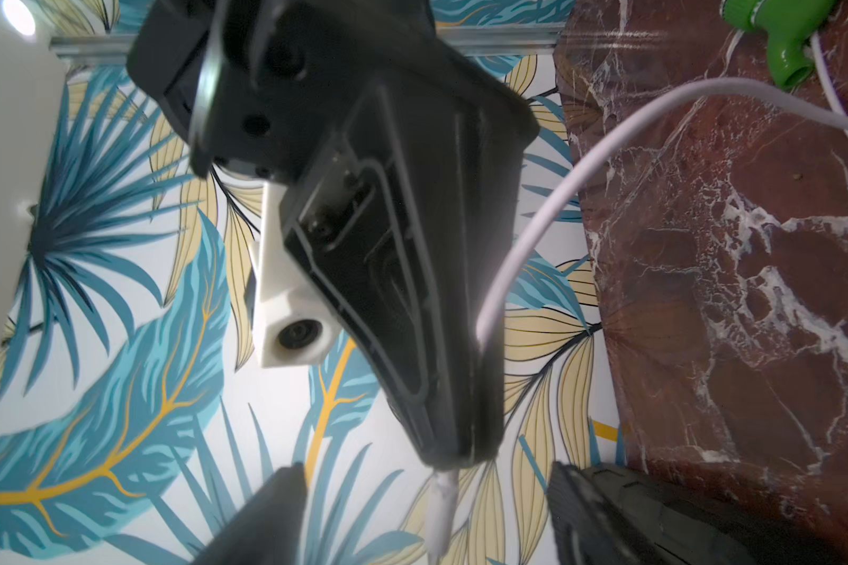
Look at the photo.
**Please find the distance between the green tap fitting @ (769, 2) and the gripper's fingertips. Give it in centimetres.**
37.9 centimeters

